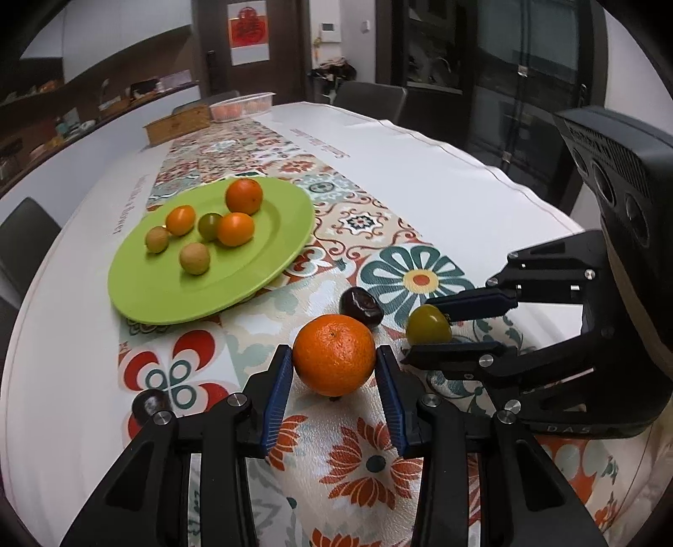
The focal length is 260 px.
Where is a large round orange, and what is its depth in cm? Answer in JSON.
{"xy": [335, 350], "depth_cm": 10.9}
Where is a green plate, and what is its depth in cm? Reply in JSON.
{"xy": [150, 289], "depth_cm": 18.3}
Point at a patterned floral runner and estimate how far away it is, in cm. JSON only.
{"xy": [332, 483], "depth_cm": 10.3}
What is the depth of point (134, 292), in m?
0.17
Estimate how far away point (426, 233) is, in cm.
23.8
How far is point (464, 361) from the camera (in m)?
0.11
